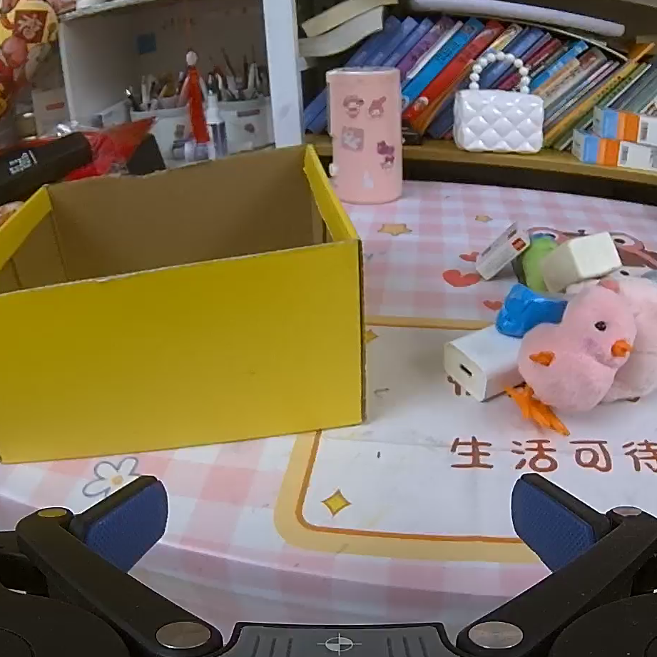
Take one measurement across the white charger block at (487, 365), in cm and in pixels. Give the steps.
Real span ≈ 4.3 cm
Edge pixels: (473, 332), (500, 393)
Apparent span = √((500 - 473)² + (393 - 332)²) = 67 px
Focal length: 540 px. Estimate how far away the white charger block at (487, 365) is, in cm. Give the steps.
Distance from the camera = focal length × real span / apparent span = 540 × 4.3 / 67 = 34.7 cm
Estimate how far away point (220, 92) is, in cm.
84.9
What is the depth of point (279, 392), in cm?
29.1
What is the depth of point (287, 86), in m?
0.659
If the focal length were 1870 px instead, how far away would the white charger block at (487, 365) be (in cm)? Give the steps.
Distance from the camera = focal length × real span / apparent span = 1870 × 4.3 / 67 = 120.0 cm
